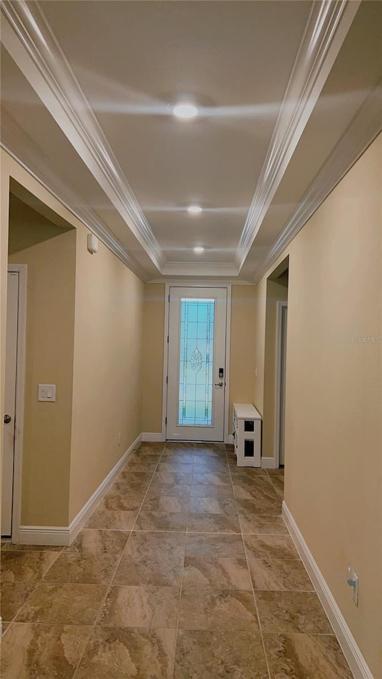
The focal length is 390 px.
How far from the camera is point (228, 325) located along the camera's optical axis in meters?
5.70

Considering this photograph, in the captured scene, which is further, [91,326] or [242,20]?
[91,326]

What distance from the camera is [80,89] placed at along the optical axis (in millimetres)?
1685

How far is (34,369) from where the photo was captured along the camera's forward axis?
2.74 metres

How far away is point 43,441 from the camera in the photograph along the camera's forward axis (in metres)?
2.74

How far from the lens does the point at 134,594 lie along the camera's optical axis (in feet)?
7.37

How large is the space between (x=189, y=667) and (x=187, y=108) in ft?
8.29

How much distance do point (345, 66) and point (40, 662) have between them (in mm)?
2657

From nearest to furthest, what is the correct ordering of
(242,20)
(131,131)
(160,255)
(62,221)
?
1. (242,20)
2. (131,131)
3. (62,221)
4. (160,255)

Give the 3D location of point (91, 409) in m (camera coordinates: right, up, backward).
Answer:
(-0.82, -0.58, -3.23)

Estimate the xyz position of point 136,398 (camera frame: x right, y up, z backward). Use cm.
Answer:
(-74, -79, -532)

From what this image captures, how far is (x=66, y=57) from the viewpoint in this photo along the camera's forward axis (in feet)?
4.91

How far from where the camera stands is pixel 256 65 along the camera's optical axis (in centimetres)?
153

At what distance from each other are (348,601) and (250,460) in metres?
2.91

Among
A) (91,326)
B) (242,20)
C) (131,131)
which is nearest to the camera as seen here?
(242,20)

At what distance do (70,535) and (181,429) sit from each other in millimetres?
3127

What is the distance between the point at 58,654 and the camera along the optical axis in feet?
5.90

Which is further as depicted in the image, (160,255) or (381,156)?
(160,255)

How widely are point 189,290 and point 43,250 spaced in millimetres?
3197

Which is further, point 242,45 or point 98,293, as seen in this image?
point 98,293

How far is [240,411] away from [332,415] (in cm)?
294

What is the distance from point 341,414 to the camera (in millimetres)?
1948

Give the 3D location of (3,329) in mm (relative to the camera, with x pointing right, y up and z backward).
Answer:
(-893, 47, -1872)
